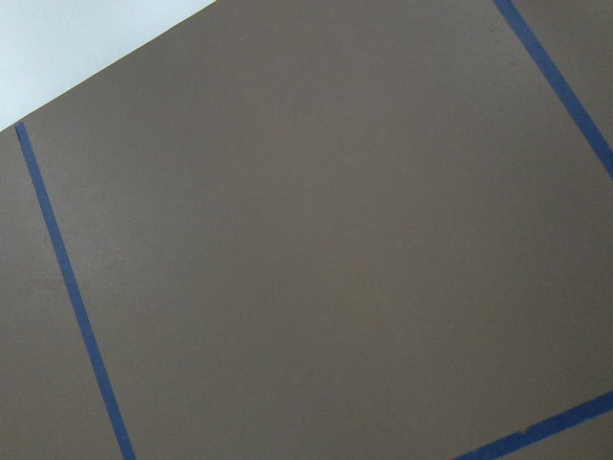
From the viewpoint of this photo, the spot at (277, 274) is 337 millimeters away.
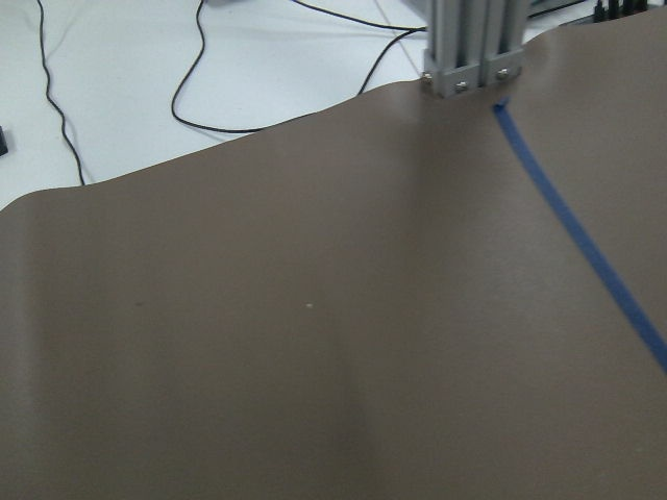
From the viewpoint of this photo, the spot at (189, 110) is 534 millimeters away.
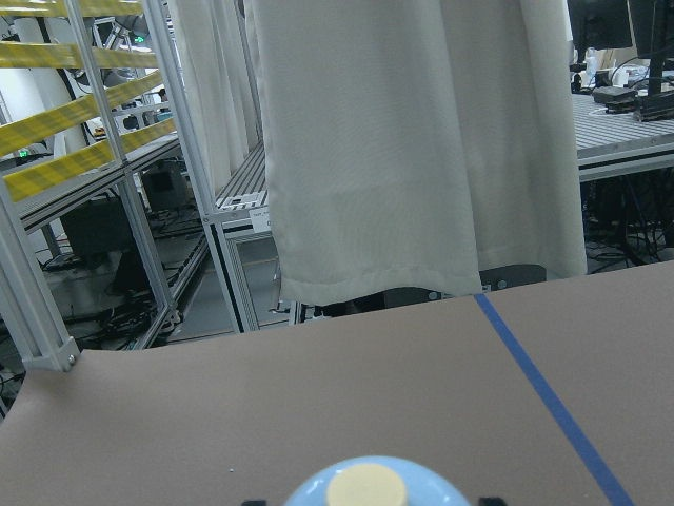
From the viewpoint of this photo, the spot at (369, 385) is 361 millimeters away.
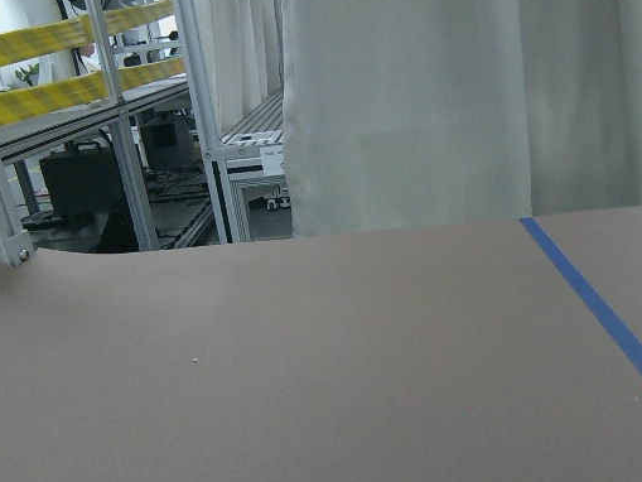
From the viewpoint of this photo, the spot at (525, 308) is 307 millimeters away.
